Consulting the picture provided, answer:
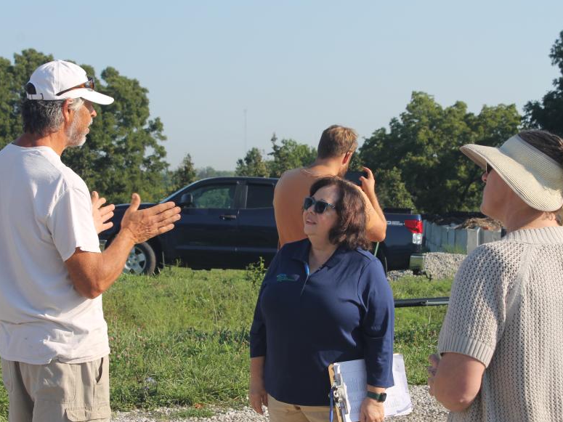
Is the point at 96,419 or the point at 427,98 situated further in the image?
the point at 427,98

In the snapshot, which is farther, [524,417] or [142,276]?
[142,276]

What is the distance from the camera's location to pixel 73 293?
2.81 meters

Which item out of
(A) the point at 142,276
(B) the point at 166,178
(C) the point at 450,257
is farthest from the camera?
(B) the point at 166,178

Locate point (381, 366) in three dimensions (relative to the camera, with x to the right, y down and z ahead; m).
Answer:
(0.44, 0.68, 3.15)

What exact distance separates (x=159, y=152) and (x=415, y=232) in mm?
53247

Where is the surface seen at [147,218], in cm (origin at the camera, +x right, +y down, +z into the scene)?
(-58, 3, 313)

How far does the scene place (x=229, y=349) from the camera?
6676mm

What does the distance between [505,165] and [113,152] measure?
2381 inches

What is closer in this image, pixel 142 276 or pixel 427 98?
pixel 142 276

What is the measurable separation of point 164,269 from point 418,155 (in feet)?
131

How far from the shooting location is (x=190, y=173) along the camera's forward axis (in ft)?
119

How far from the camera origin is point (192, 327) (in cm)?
872

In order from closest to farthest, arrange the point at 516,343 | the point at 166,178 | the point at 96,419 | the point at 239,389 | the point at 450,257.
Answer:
1. the point at 516,343
2. the point at 96,419
3. the point at 239,389
4. the point at 450,257
5. the point at 166,178

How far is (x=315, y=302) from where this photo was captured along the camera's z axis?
3.15m

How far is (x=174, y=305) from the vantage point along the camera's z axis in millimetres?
9609

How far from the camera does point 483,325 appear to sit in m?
2.17

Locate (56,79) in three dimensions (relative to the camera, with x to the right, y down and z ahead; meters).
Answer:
(-0.92, -0.54, 2.96)

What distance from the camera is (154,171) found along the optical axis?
64143 mm

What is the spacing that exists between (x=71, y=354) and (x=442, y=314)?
760 centimetres

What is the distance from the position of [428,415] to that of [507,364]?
3.37 metres

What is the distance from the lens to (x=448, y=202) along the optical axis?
157 feet

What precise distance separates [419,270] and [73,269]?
11359 millimetres
